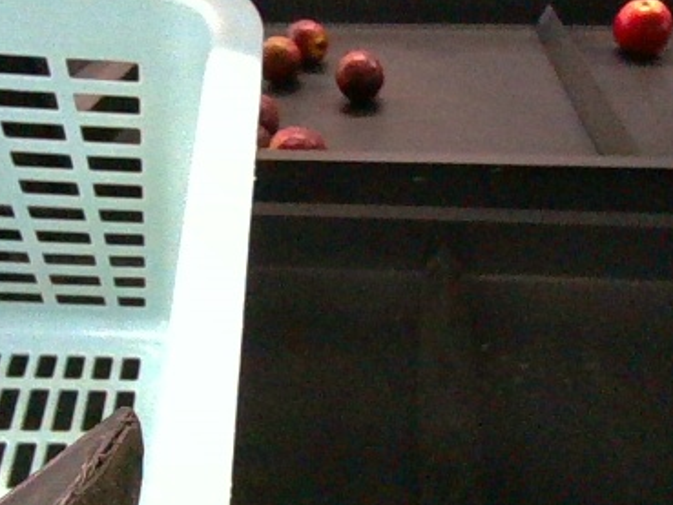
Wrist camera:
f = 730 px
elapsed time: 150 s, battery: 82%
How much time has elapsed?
150 seconds have elapsed.
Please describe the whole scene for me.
A pale green-white plastic basket with rows of slots fills the left side of the view. Behind it is a dark display unit with several round, reddish fruits at the upper left of the shelf and a bright red one at the upper right. The lower part of the unit is plain and dark, and a dark object pokes in at the bottom left corner.
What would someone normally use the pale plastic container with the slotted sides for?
It is normally used for holding and carrying items, such as shopping.
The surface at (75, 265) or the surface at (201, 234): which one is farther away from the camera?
The surface at (75, 265).
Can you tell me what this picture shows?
It shows a pale slotted plastic basket in front of a dark display shelf with some round reddish fruit on it.
